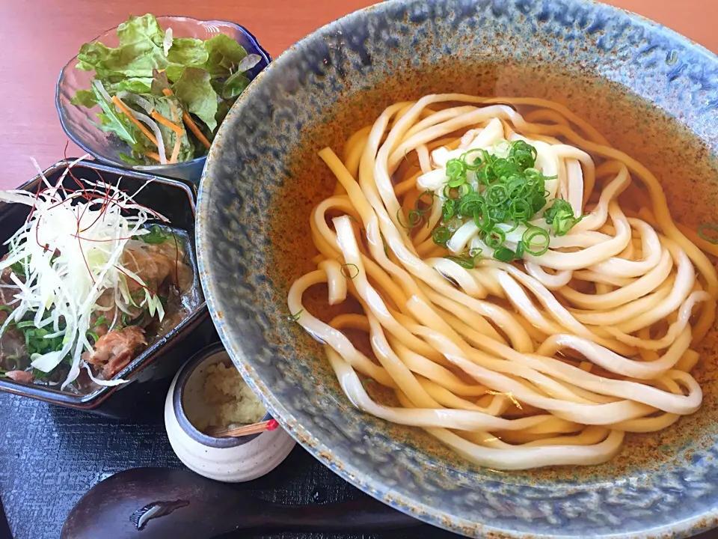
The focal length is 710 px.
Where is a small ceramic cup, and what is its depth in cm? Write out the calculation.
Pixel: (217, 448)
Edges: (173, 379), (257, 477)
Size in the image = √((257 − 173)² + (477 − 379)²) = 129 px
True size ≈ 6.0 cm
Depth = focal length × true size ÷ size in the image = 710 × 6.0 ÷ 129 = 33.0 cm
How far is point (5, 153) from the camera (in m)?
0.457
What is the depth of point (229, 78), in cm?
42.7
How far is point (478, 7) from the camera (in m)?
0.375
